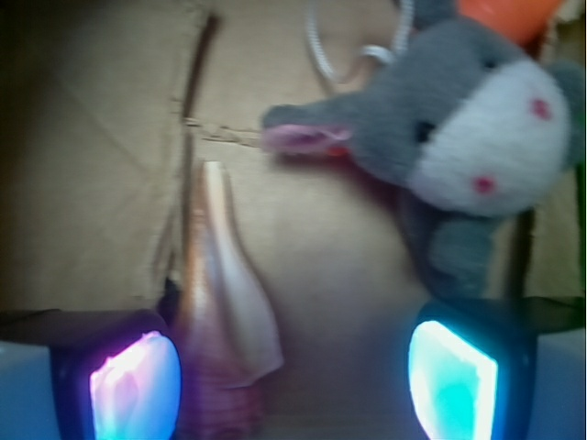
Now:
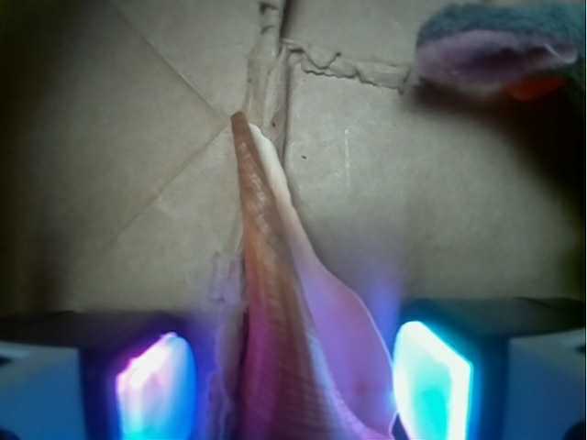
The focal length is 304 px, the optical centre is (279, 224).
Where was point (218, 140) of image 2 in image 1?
[145, 188]
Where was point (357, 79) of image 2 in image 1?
[237, 143]
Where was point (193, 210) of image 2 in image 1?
[131, 236]
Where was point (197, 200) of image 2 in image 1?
[133, 229]
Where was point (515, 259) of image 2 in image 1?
[351, 258]
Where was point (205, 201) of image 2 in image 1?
[139, 229]
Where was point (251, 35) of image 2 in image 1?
[164, 117]
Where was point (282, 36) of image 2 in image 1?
[185, 116]
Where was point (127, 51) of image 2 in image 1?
[80, 126]
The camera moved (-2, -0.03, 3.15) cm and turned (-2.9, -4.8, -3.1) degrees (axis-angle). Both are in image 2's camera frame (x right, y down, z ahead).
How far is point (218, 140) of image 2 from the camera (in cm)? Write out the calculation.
In image 1: (145, 188)
Lens distortion: small
Without the rotation = (145, 188) rotated by (2.9, 4.8, 3.1) degrees = (176, 167)
Disparity in x = 176 − 218 = -42 px
Pixels from centre = 176 − 279 = -103 px
Depth = (focal length × move right − pixels from centre × move ahead) / disparity = (304 × (-2) − (-103) × 3.15) / (-42) = (-608 − (-324.45)) / (-42) = -283.55 / (-42) = 6.8 cm
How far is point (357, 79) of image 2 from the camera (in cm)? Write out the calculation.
In image 1: (237, 143)
Lens distortion: small
Without the rotation = (237, 143) rotated by (2.9, 4.8, 3.1) degrees = (267, 125)
Disparity in x = 267 − 357 = -90 px
Pixels from centre = 267 − 279 = -12 px
Depth = (focal length × move right − pixels from centre × move ahead) / disparity = (304 × (-2) − (-12) × 3.15) / (-90) = (-608 − (-37.8)) / (-90) = -570.2 / (-90) = 6.3 cm
